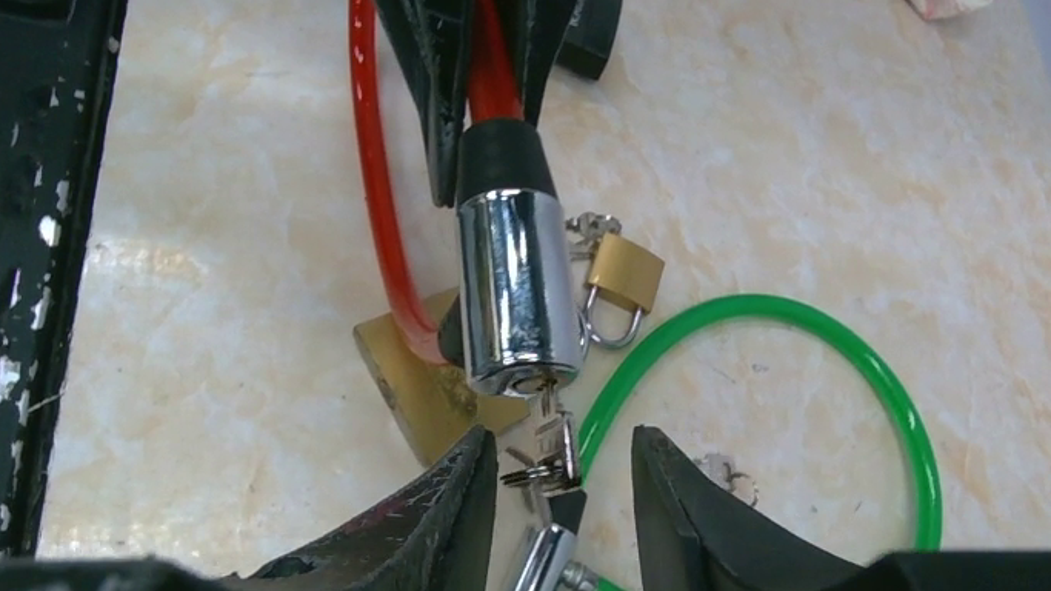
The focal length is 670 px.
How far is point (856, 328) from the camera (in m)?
0.403
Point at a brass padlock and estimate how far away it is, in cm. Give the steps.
Pixel: (625, 276)
Edge pixels: (602, 344), (636, 244)
Size in the image = sqrt((636 - 602)**2 + (344 - 244)**2) = 106 px
True size ~ 5.5 cm
Distance from the camera = focal length * true size / size in the image = 670 * 5.5 / 106 = 34.8 cm
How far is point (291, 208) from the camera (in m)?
0.294
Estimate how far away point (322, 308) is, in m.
0.284
